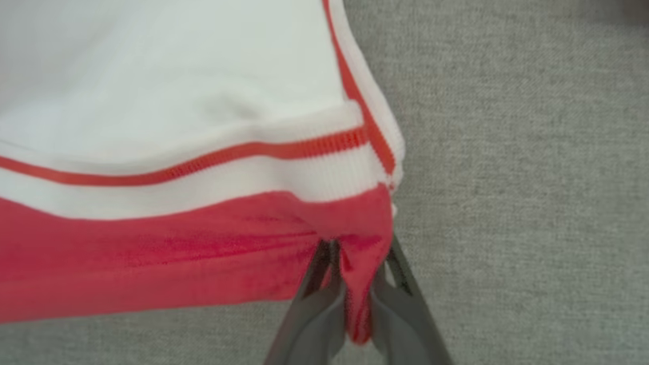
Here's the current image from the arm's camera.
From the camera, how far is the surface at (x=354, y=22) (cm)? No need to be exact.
14 centimetres, roughly.
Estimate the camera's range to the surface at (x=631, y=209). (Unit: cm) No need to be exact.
Somewhere near 12 centimetres.
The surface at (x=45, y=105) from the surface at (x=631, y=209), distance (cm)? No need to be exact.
About 20 centimetres.
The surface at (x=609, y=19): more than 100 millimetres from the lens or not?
Yes
